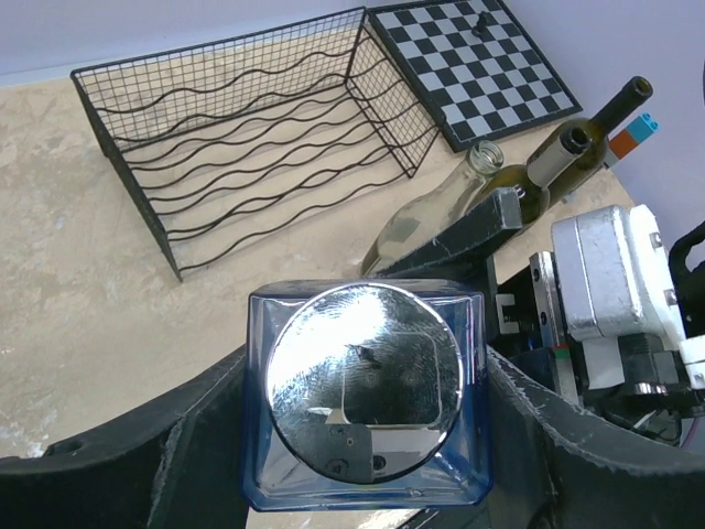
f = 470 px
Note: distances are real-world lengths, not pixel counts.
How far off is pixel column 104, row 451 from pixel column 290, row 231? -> 58.6 cm
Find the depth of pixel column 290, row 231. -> 65.0 cm
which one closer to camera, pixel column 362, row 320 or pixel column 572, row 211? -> pixel column 362, row 320
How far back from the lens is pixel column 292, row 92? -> 74.1 cm
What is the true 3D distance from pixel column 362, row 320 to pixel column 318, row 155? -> 62.5 cm
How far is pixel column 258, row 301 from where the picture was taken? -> 12.4 cm
